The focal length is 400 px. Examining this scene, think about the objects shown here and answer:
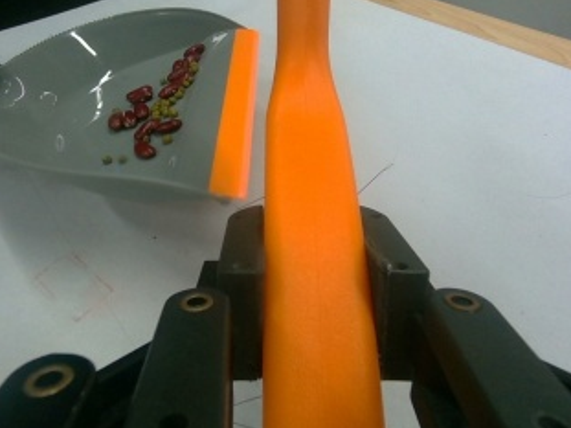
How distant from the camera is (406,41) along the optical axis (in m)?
0.38

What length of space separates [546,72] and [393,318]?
1.149 feet

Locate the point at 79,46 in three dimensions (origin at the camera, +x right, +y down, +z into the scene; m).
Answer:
(-0.140, -0.114, 0.265)

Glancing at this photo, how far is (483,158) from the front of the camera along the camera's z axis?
269 mm

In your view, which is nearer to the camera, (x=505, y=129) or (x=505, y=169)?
(x=505, y=169)

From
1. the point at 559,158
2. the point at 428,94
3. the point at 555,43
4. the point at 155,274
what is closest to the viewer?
the point at 155,274

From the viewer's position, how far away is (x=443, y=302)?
72 mm

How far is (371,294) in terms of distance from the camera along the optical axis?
0.08 meters

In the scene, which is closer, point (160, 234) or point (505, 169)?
point (160, 234)

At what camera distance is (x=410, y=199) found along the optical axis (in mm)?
246

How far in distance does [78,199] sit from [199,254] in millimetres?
99

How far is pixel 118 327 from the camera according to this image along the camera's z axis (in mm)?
195

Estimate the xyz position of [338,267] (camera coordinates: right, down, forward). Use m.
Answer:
(0.011, 0.011, 0.085)

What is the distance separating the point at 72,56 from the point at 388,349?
0.920 ft

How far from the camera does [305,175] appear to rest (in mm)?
98

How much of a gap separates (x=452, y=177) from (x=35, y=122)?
0.870 ft

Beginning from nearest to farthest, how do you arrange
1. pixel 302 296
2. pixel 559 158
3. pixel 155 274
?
pixel 302 296 < pixel 155 274 < pixel 559 158

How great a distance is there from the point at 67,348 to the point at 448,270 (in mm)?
197

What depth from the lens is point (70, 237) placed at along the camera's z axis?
234mm

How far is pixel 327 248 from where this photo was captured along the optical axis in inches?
3.44

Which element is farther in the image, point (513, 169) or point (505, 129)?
point (505, 129)

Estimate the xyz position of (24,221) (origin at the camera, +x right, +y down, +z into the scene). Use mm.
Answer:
(-165, 5, 244)
